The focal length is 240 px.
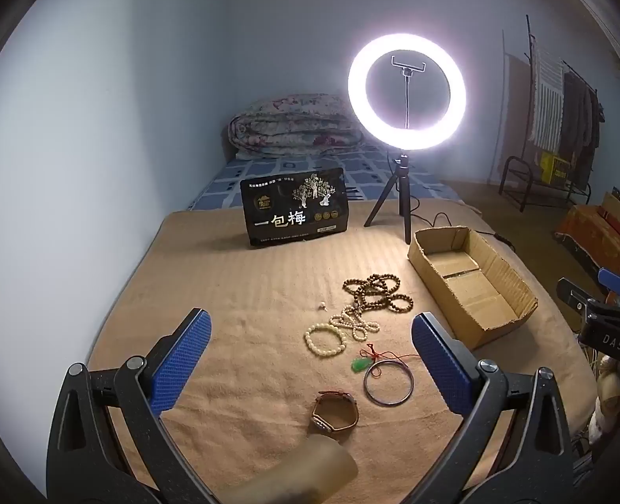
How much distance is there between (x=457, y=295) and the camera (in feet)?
1.277

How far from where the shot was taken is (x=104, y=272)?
373mm

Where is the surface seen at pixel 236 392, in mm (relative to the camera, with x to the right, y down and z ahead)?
(-99, 191, 279)

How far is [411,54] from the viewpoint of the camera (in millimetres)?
330

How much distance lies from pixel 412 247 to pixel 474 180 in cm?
199.8

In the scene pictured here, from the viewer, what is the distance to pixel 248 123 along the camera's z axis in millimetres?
1048

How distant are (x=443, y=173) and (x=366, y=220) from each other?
1670 millimetres

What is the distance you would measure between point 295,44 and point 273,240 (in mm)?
1414

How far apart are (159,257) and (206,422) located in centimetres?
41.5

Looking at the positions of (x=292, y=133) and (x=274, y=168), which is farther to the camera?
(x=292, y=133)

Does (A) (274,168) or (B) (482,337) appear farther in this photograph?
(A) (274,168)

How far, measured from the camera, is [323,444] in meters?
0.218

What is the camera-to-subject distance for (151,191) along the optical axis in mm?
554

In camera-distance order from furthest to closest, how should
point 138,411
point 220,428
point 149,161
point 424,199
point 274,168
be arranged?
1. point 274,168
2. point 424,199
3. point 149,161
4. point 220,428
5. point 138,411

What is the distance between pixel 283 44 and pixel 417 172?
46.33 inches

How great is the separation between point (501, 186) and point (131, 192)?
2414 mm

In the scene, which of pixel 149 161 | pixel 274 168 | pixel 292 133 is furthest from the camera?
pixel 292 133

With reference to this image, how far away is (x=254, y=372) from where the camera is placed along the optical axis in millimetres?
305

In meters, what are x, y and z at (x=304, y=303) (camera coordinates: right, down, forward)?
(-0.010, 0.088, 0.408)

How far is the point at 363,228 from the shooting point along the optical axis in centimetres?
59.5

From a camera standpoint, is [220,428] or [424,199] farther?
[424,199]

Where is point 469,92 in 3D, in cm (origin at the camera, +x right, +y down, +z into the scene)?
(129.6, -127.6, 132.8)

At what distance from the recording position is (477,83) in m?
1.258
